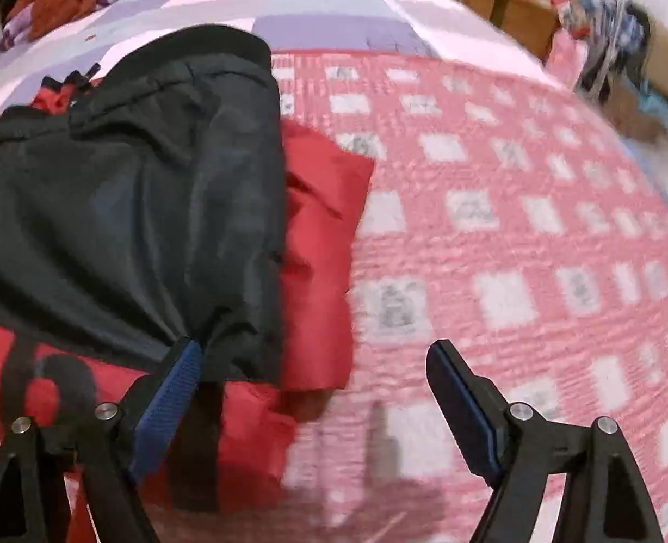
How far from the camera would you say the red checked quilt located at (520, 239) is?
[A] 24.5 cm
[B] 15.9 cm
A
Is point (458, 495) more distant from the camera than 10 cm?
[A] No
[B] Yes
B
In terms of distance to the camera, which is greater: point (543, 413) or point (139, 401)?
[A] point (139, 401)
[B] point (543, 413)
B
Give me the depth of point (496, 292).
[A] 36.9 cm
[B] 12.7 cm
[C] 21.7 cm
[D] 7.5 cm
C
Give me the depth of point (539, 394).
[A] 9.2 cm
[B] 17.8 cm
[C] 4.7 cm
B
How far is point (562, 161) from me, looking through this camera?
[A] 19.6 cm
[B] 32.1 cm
B
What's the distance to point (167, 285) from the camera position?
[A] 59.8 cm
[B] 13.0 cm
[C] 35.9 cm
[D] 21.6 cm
B
